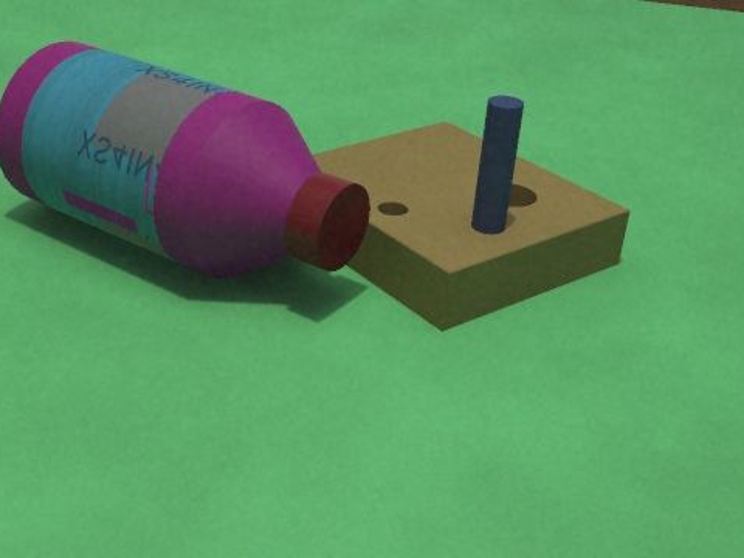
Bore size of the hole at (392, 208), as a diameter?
1.1 centimetres.
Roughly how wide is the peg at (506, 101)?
1.2 centimetres.
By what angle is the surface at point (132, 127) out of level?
46°.
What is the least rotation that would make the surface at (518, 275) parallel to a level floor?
90°.
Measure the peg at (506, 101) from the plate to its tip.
4.6 centimetres.
